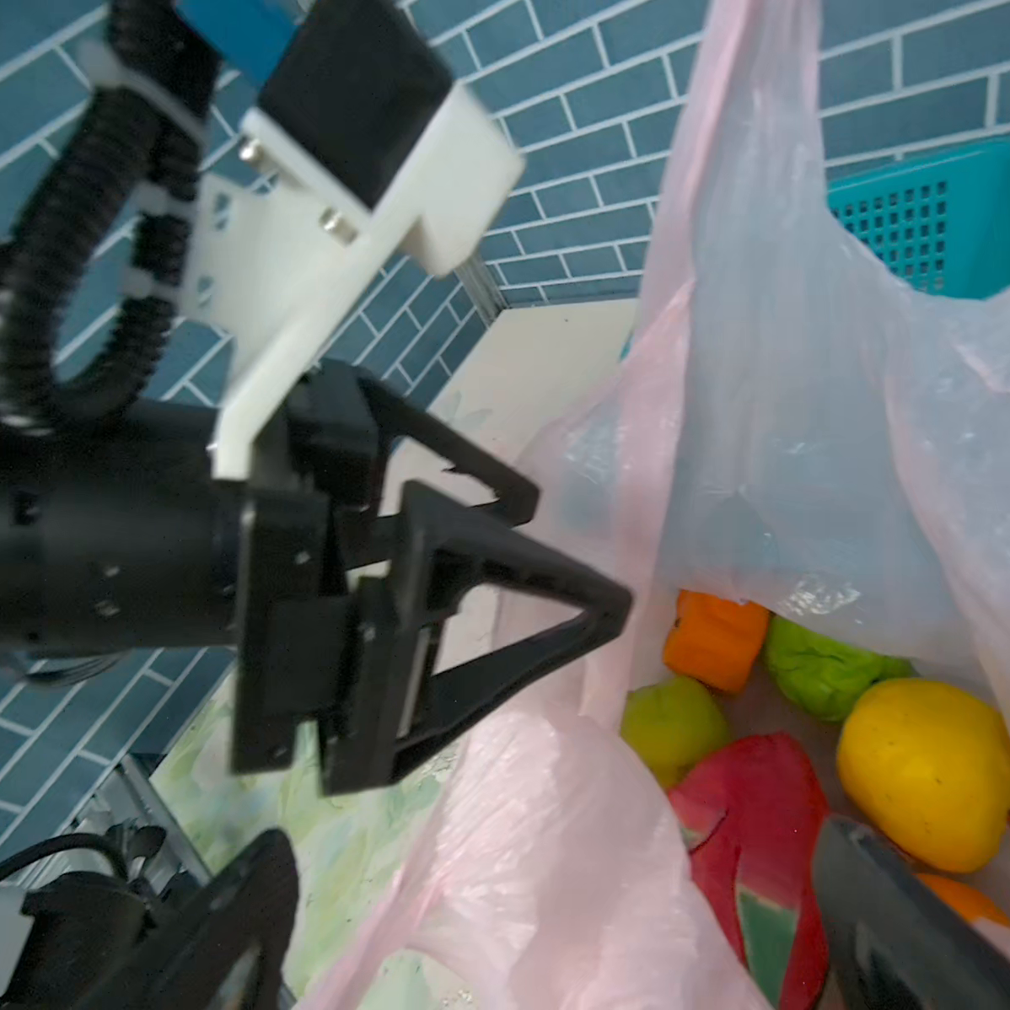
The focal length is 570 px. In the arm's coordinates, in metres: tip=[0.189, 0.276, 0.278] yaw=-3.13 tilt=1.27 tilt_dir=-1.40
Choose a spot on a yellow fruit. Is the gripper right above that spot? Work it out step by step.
Yellow fruit: at (930, 769)
Spot straight below the gripper: (720, 966)
Error right in the picture ≈ 0.084 m
Error up in the picture ≈ 0.066 m
Picture right, in the arm's axes = (cos(yaw), sin(yaw)) = (cos(-3.13), sin(-3.13)) = (-1.000, -0.012)
Picture up, in the arm's axes = (-sin(yaw), cos(yaw)) = (0.012, -1.000)
Move = error right · picture right + error up · picture up = 0.084 · (-1.000, -0.012) + 0.066 · (0.012, -1.000) = (-0.083, -0.067) m
Goal = tip + move = (0.189, 0.276) + (-0.083, -0.067) = (0.106, 0.209) m
Distance to move = √((-0.083)² + (-0.067)²) = 0.107 m
Lined up (within 0.02 m)? 0.107 ≥ 0.02, so no
